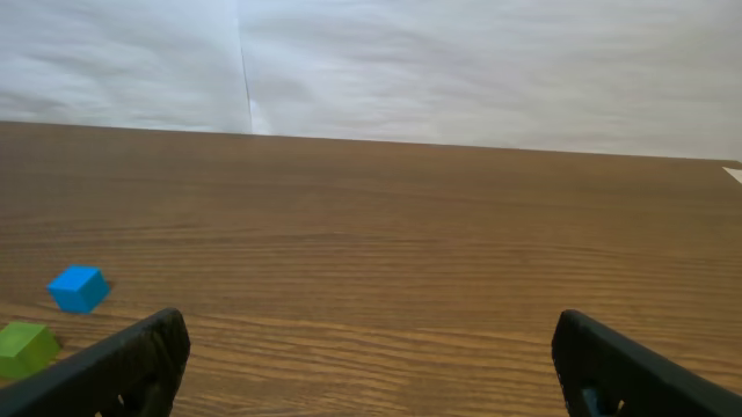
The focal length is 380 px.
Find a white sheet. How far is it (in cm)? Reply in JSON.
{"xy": [128, 64], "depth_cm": 59.4}
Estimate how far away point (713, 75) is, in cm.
54.6
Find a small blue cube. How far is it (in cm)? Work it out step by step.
Location: (78, 289)
Edge pixels: (65, 271), (94, 306)
Apparent span = √((94 - 65)² + (306 - 271)²) = 45 px
Real span ≈ 3.8 cm
Depth = focal length × real span / apparent span = 380 × 3.8 / 45 = 32.1 cm
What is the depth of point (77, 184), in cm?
48.6
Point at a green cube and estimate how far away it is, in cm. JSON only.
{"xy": [29, 346], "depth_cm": 25.5}
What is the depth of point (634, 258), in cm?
39.3
